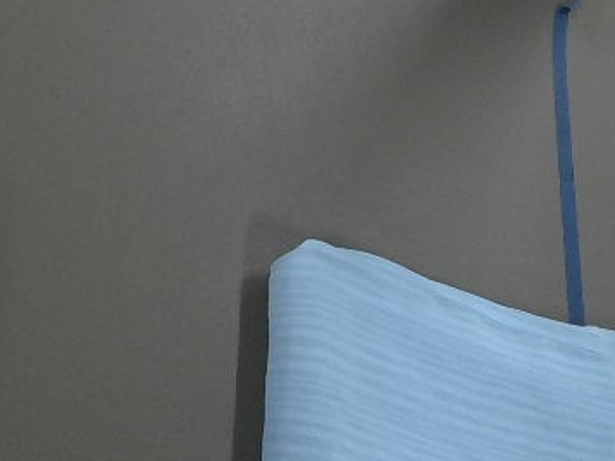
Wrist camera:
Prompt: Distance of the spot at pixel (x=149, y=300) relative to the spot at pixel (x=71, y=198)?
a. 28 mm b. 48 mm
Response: b. 48 mm

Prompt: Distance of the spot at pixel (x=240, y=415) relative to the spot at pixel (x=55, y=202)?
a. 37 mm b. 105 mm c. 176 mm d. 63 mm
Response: b. 105 mm

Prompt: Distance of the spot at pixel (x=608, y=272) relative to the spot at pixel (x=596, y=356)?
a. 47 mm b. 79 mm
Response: a. 47 mm

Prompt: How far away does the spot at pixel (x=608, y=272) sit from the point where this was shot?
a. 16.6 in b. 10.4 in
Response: a. 16.6 in

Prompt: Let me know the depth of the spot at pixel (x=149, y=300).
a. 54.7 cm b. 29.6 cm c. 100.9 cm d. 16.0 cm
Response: b. 29.6 cm

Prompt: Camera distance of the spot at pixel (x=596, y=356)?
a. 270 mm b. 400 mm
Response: b. 400 mm

